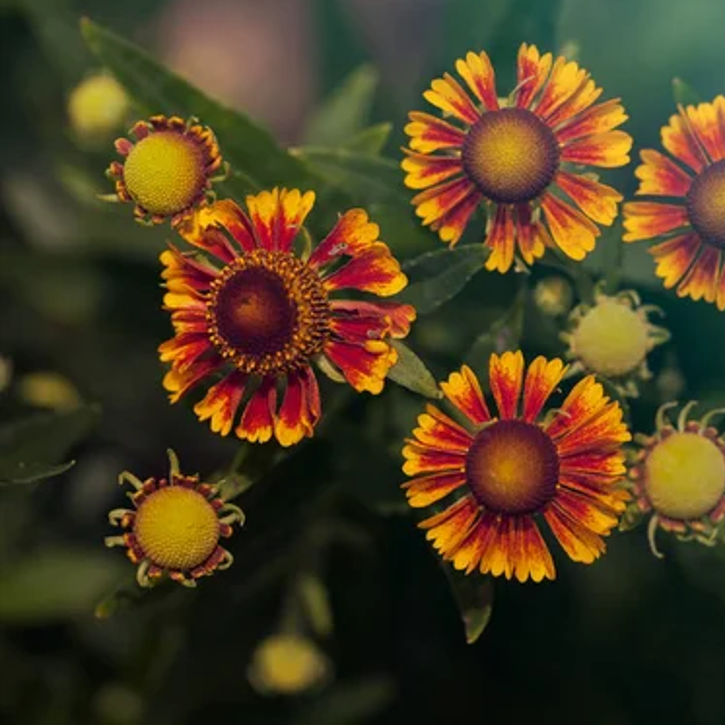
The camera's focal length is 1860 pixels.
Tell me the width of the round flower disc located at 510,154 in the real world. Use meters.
0.018 m

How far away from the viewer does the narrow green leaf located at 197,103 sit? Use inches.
15.4 in

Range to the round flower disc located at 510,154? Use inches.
13.9 in

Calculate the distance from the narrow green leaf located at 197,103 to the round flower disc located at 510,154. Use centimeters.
7.8 cm

